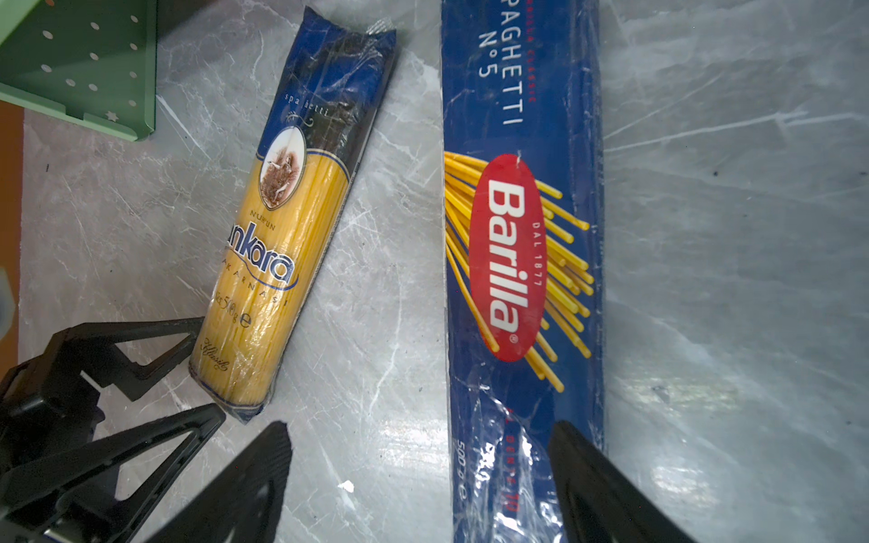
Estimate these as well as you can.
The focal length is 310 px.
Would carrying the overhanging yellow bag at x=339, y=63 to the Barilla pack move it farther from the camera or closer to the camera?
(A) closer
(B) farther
(A)

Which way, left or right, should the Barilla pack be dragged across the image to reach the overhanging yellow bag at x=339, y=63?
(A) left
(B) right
(A)

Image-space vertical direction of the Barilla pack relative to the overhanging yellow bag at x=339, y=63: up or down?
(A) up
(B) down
(B)

